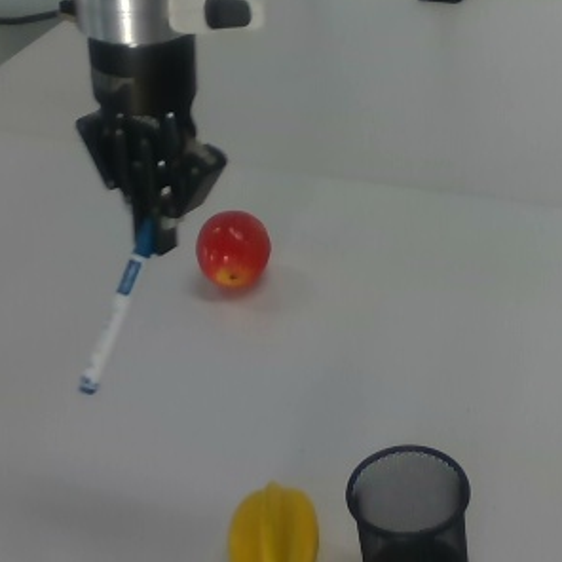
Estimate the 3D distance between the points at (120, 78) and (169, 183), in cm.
9.8
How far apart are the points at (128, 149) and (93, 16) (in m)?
0.12
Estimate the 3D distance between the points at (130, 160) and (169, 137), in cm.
5.0
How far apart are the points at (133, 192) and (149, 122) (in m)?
0.07
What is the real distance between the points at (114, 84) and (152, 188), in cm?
9.1
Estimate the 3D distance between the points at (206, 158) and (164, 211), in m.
0.07
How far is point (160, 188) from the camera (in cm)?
83.7
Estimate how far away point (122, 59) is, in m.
0.77
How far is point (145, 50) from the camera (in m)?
0.78
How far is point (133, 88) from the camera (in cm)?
78.0
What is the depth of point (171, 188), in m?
0.86
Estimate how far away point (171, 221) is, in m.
0.86
